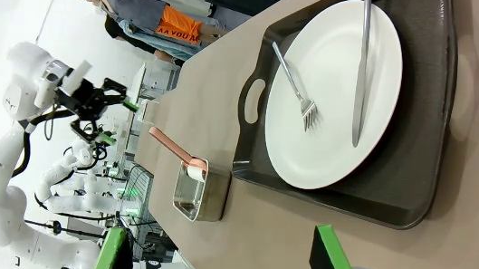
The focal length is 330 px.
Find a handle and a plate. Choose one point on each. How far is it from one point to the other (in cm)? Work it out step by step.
Handle: at (153, 131), depth: about 66.6 cm
Plate: at (314, 158), depth: about 41.1 cm
Difference in the image plane: about 26.9 cm
Depth difference = 66.6 - 41.1 = 25.5 cm
Distance = sqrt(difference in the image plane^2 + depth difference^2) = sqrt(26.9^2 + 25.5^2) = 37.1 cm
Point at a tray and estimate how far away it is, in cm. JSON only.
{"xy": [391, 190], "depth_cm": 30.4}
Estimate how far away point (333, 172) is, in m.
0.36
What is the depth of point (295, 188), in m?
0.45
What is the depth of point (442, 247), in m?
0.24
